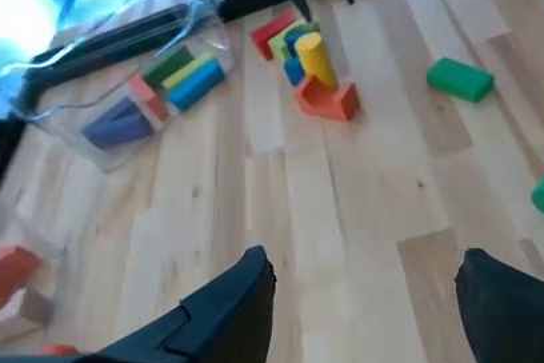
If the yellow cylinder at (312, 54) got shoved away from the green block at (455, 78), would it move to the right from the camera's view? No.
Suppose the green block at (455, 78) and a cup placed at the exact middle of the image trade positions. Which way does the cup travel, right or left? Right.
